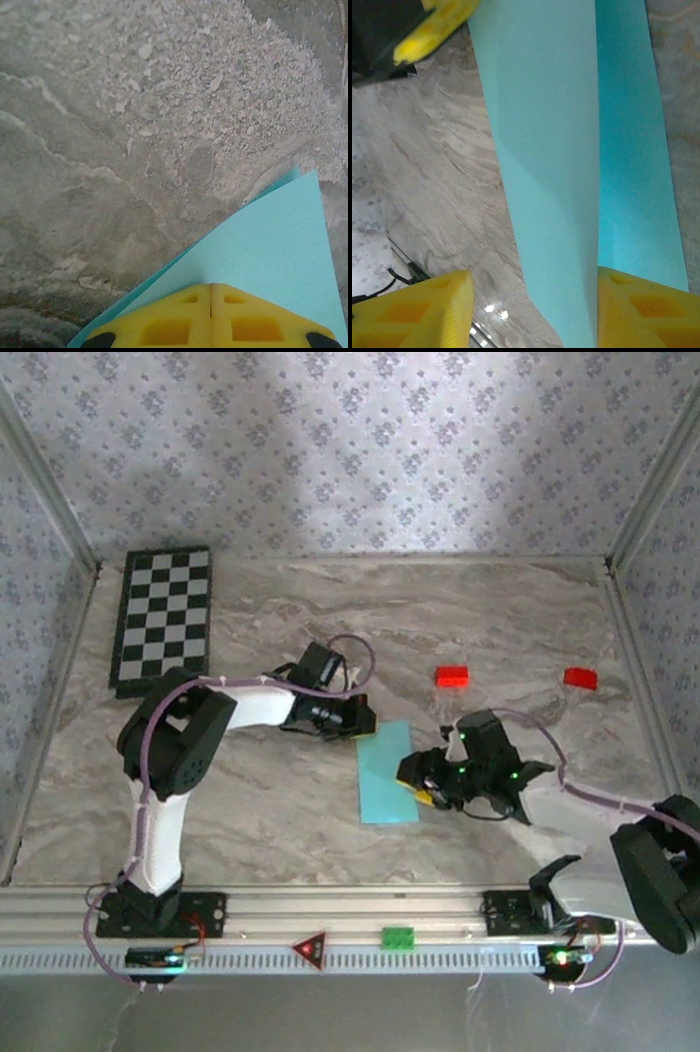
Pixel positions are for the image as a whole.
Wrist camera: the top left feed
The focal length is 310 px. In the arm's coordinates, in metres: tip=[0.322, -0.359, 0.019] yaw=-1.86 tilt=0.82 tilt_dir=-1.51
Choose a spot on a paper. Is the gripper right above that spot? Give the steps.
Paper: pixel (279, 241)
Going straight down, the gripper lands at: (202, 298)
Offset right in the image ≈ 0.043 m
Offset up in the image ≈ 0.007 m
Image right, in the arm's axes = (cos(yaw), sin(yaw)) = (cos(-1.86), sin(-1.86)) = (-0.285, -0.958)
Image up, in the arm's axes = (-sin(yaw), cos(yaw)) = (0.958, -0.285)
Move = offset right × image right + offset up × image up = 0.043 × (-0.285, -0.958) + 0.007 × (0.958, -0.285) = (-0.006, -0.043) m
New position = tip + move = (0.322, -0.359) + (-0.006, -0.043) = (0.316, -0.402) m
Length of the move = √((-0.006)² + (-0.043)²) = 0.043 m
Lined up (within 0.02 m)? 0.043 ≥ 0.02, so no
